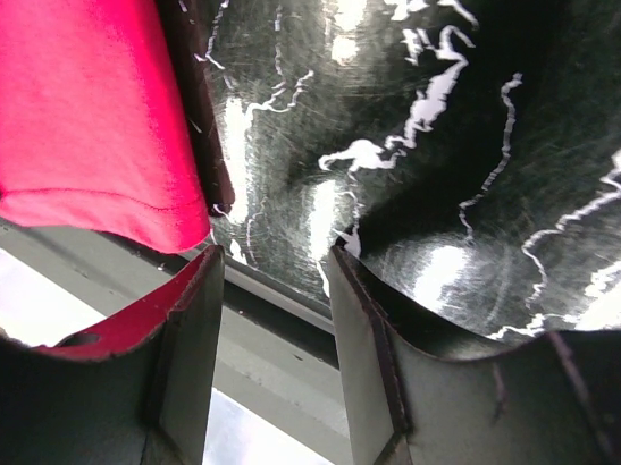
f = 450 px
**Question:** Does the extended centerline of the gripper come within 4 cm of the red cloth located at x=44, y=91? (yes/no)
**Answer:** no

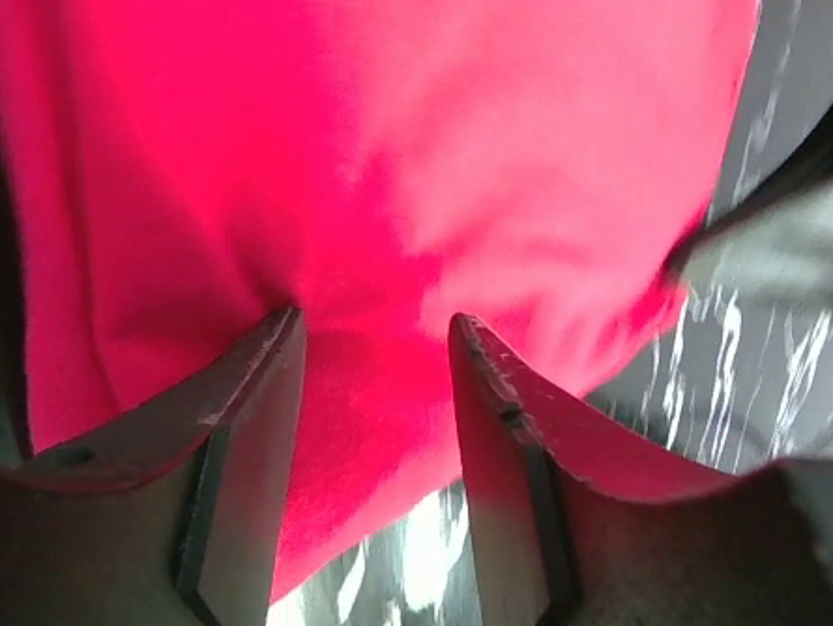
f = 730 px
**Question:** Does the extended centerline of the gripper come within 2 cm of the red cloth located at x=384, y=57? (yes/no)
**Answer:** no

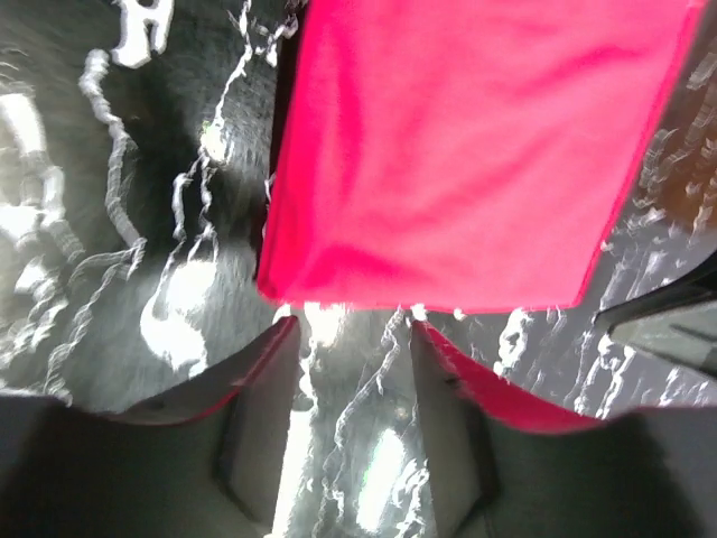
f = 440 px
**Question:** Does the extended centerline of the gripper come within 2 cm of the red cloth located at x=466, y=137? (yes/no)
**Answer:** no

